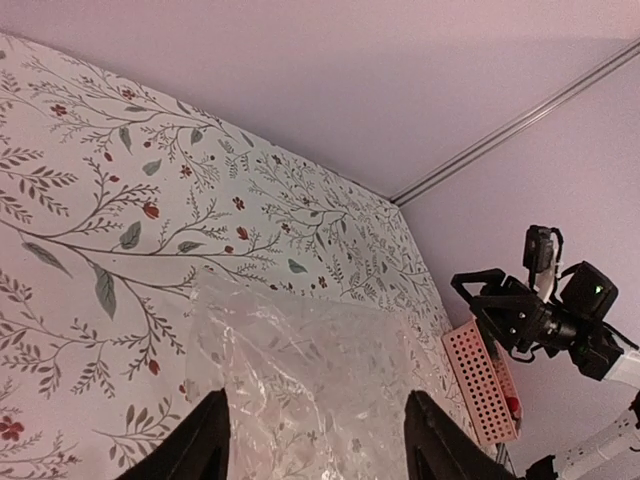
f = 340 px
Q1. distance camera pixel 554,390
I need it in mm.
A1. around 654 mm

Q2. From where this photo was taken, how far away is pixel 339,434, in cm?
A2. around 30.3 cm

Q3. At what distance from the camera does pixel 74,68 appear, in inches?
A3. around 10.0 in

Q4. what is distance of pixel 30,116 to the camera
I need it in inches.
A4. around 7.8 in

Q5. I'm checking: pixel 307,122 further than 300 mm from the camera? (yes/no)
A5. yes

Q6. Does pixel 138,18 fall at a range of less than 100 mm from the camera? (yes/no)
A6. no

